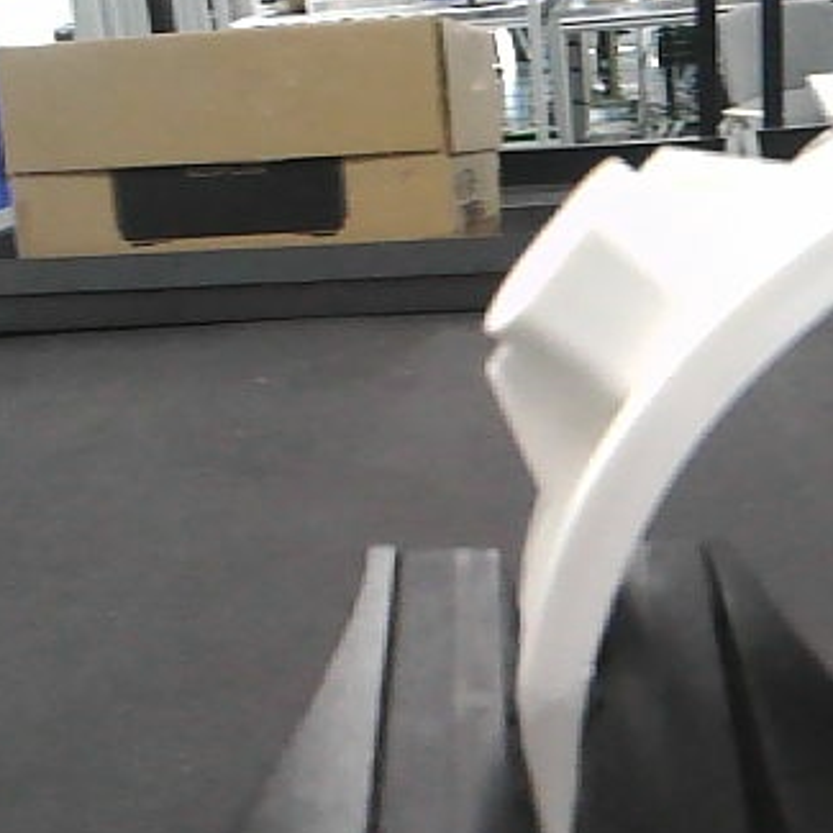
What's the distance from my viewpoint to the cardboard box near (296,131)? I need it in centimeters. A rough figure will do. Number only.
117

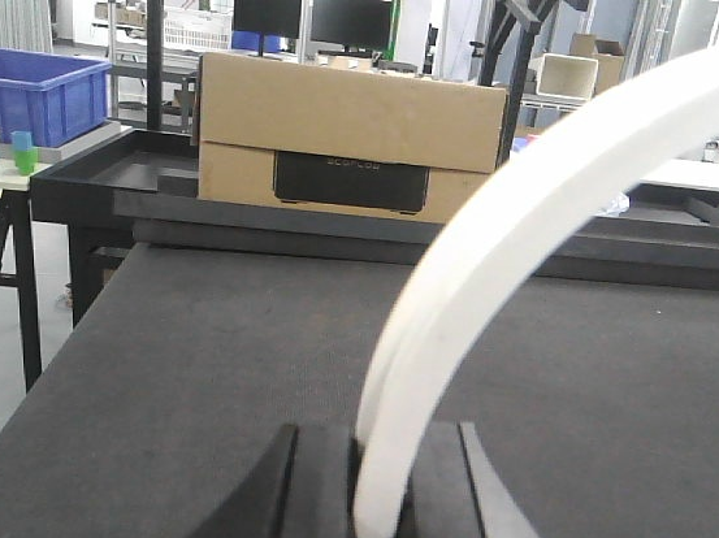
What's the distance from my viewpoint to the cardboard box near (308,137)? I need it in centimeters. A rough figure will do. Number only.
94

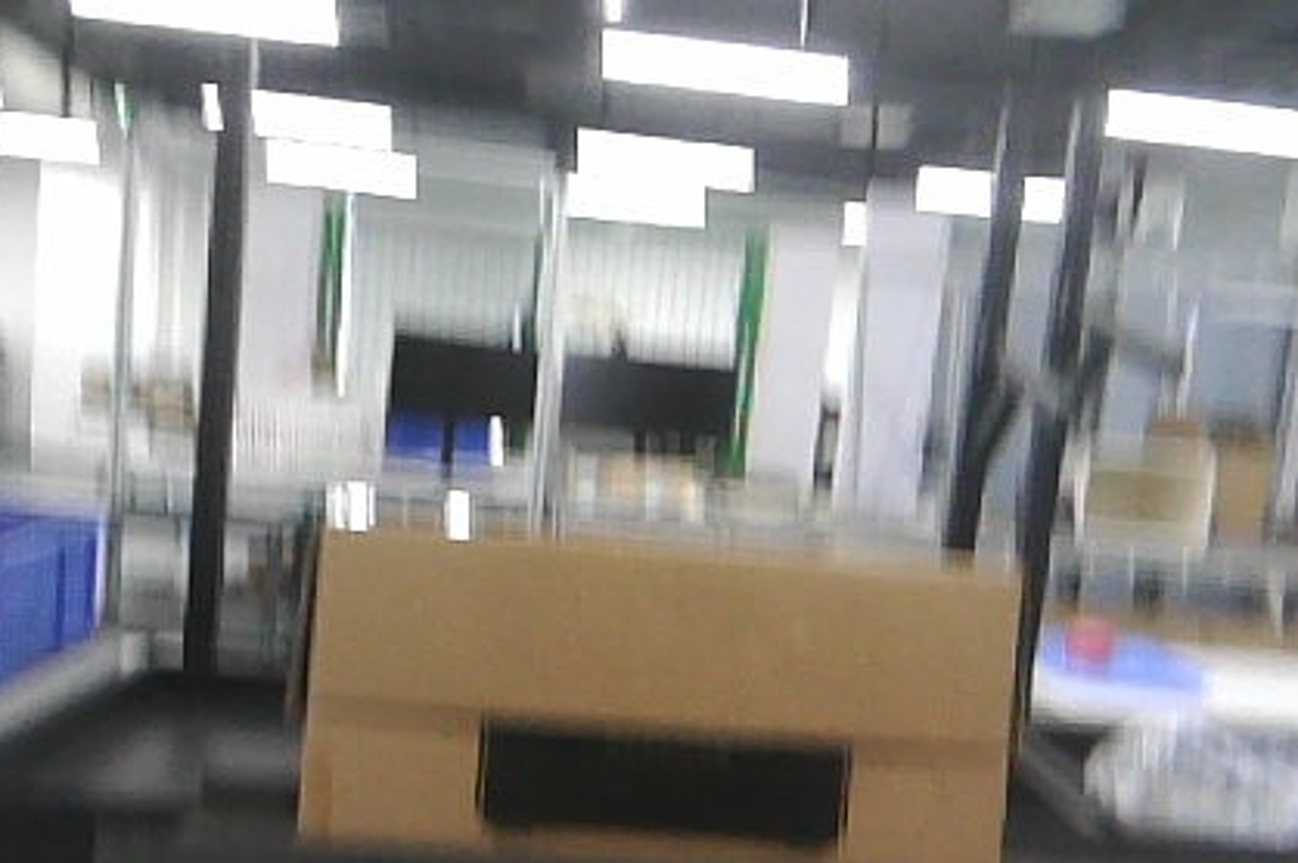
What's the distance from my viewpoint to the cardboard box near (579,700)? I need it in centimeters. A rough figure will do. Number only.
96

